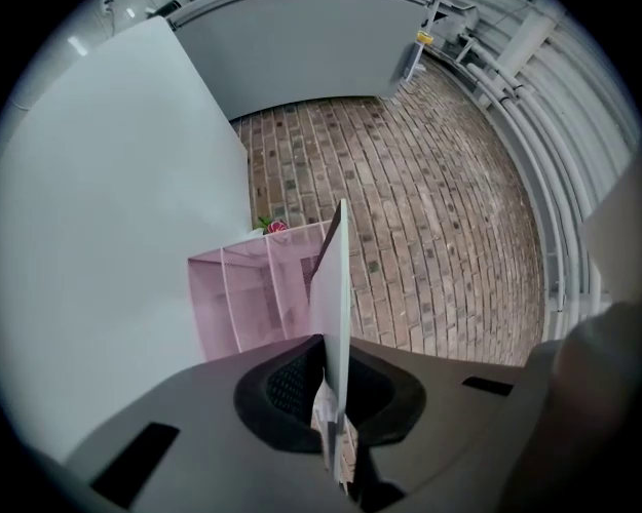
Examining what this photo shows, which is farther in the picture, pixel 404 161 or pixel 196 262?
pixel 404 161

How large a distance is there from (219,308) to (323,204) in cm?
45.2

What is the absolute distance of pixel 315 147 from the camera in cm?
57.4

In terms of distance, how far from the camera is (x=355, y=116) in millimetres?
593

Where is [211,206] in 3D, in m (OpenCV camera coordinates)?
(-0.270, -0.123, 0.328)

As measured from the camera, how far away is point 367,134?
0.578 m

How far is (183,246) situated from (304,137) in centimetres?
63.4

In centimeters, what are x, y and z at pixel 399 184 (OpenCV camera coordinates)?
(31.0, -29.0, 54.9)

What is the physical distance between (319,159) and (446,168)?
0.593 metres

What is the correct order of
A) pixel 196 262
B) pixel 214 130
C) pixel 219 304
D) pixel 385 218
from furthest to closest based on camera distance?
pixel 385 218
pixel 214 130
pixel 219 304
pixel 196 262

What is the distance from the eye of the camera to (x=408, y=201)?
0.541 metres

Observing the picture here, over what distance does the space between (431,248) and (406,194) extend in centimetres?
23.5

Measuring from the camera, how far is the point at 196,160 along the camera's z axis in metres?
0.276

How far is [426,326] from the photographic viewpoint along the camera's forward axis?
1.611ft

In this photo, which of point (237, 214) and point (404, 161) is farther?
point (404, 161)

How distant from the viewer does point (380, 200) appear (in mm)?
543

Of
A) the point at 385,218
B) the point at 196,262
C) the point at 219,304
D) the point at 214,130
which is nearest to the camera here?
the point at 196,262

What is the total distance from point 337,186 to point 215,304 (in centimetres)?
53.3

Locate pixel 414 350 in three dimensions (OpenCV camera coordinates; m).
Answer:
(0.355, 0.358, 0.482)

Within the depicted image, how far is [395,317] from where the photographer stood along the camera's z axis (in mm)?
499

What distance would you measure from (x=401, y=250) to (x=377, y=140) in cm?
50.3

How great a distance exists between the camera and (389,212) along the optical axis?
21.13 inches
